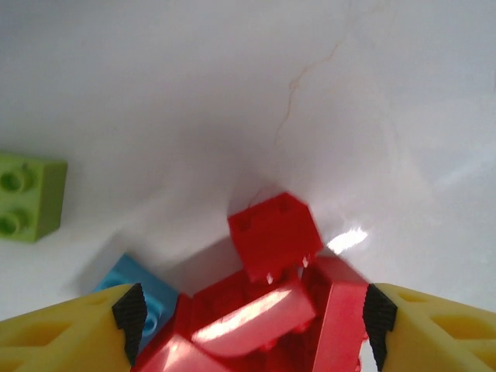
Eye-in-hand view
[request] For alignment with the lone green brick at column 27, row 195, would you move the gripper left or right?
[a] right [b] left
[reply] b
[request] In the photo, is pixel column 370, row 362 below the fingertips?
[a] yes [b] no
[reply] a
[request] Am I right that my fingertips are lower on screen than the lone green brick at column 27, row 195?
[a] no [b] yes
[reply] b
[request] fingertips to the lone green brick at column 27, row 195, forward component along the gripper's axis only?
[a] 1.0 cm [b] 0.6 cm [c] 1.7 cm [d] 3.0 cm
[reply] d
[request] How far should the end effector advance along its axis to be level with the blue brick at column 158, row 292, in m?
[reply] 0.029 m.
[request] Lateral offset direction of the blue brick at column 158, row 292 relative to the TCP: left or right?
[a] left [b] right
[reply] a
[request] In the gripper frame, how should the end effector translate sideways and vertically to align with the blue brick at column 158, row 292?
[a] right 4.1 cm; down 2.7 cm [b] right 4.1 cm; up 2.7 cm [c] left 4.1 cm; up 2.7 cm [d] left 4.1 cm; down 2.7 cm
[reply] d
